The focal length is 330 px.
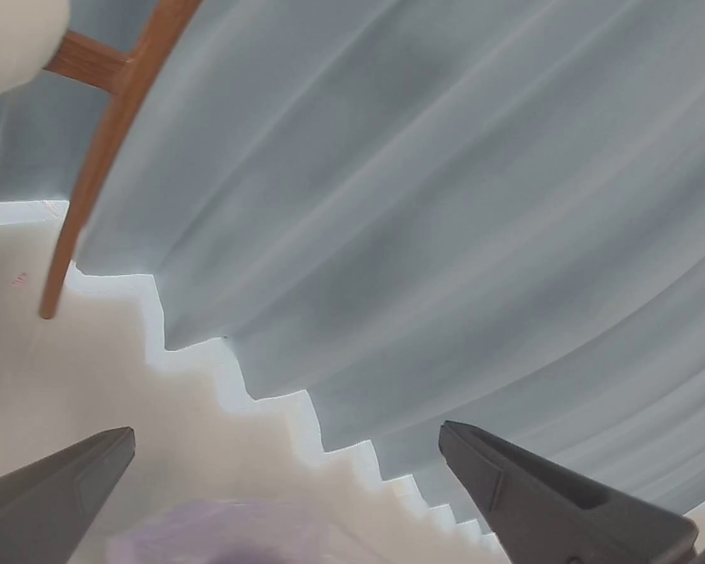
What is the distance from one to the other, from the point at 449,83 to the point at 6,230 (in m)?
0.645

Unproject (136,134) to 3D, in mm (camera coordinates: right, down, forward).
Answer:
(-240, -170, 299)

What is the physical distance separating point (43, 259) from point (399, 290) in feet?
1.814

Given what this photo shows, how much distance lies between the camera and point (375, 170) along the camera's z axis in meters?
0.324

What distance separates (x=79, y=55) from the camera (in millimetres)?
136

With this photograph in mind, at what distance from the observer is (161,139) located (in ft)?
1.023

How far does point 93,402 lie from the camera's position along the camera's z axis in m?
0.351

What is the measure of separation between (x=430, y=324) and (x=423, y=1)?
46.7 centimetres

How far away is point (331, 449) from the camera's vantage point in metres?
0.631

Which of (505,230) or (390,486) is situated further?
(390,486)

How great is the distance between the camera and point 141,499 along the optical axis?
13.27 inches

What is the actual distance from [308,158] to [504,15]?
0.259 m

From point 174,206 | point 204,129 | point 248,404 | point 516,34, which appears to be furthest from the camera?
point 248,404

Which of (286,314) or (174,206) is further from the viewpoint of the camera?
(286,314)

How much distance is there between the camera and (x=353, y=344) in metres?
0.463

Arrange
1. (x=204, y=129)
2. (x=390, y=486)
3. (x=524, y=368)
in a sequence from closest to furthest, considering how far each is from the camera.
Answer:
1. (x=204, y=129)
2. (x=524, y=368)
3. (x=390, y=486)

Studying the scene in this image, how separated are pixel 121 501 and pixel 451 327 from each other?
1.833ft

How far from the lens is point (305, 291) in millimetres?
509

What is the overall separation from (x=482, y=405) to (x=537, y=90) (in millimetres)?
568

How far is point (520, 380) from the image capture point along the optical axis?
0.629 metres

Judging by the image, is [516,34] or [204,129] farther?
[204,129]

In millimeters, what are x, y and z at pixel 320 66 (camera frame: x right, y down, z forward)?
(-27, -253, 341)

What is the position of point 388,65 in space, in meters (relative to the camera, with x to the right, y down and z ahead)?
(0.048, -0.233, 0.321)
